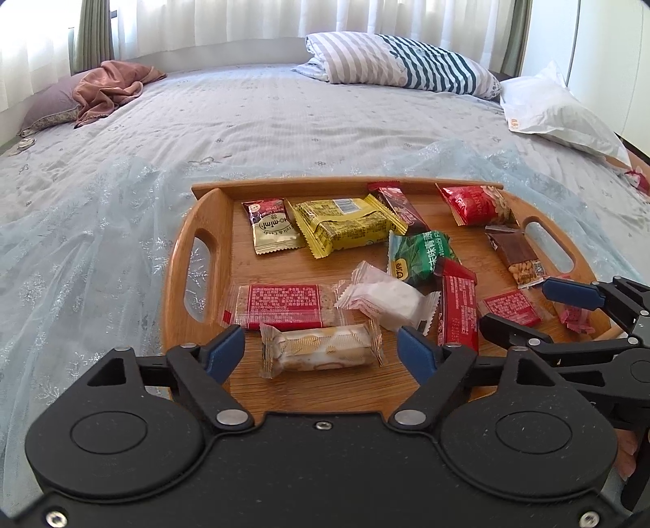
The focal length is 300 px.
(1) Suppose a calibration error shifted a marker from the small red packet at (512, 306) to the cream roll packet at (320, 352). In which direction is the shift, left or right?
Solution: Left
(2) Suppose a coordinate system puts the cream roll packet at (320, 352) at a higher x than the small red packet at (512, 306). Toward which image side, right or left, does x increase?
Solution: Left
